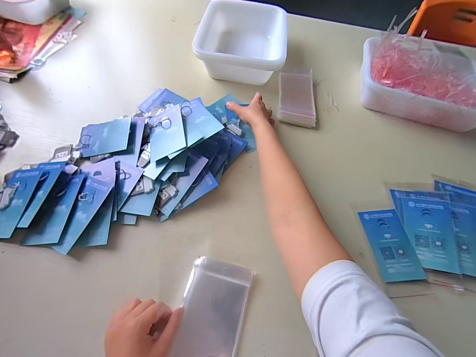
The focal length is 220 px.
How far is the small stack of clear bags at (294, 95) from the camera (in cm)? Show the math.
Edge pixels: (296, 69), (296, 125)
Actual size: about 15.9 cm
Size in pixels = 125 - 69 = 56 px
Depth = focal length * actual size / size in pixels = 220 * 15.9 / 56 = 62.5 cm
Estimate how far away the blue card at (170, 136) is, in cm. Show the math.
Edge pixels: (178, 104), (151, 162)
Actual size: about 13.4 cm
Size in pixels = sqrt((178 - 151)^2 + (162 - 104)^2) = 64 px
Depth = focal length * actual size / size in pixels = 220 * 13.4 / 64 = 46.1 cm
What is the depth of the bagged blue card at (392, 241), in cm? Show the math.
Edge pixels: (378, 210), (405, 281)
Actual size: about 14.8 cm
Size in pixels = sqrt((405 - 378)^2 + (281 - 210)^2) = 76 px
Depth = focal length * actual size / size in pixels = 220 * 14.8 / 76 = 42.8 cm
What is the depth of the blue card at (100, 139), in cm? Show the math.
Edge pixels: (78, 144), (129, 133)
Actual size: about 11.4 cm
Size in pixels = sqrt((129 - 78)^2 + (144 - 133)^2) = 52 px
Depth = focal length * actual size / size in pixels = 220 * 11.4 / 52 = 48.2 cm
